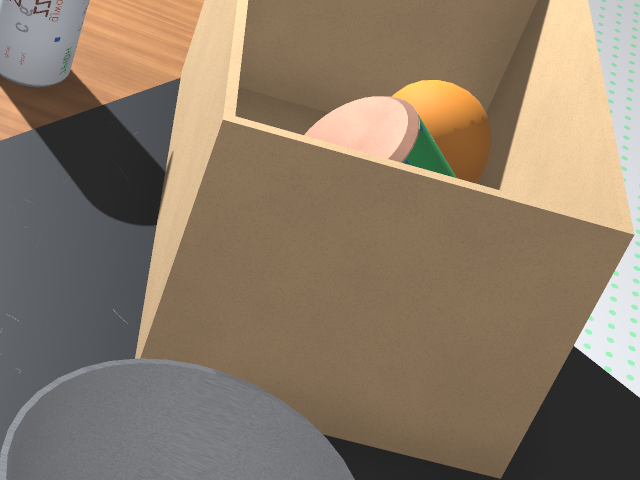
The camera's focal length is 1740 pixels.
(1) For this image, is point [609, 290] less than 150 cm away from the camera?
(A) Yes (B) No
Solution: B
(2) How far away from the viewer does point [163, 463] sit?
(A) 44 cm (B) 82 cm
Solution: B
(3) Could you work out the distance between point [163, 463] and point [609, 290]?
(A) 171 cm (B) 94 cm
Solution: A
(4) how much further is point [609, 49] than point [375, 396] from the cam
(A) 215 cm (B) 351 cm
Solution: A
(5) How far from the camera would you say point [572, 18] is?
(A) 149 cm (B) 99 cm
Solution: B
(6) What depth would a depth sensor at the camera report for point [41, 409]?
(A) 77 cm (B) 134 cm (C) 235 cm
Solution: A
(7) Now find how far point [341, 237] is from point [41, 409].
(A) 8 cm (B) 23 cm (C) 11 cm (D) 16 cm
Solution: D
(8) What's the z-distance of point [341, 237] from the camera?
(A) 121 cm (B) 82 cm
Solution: B
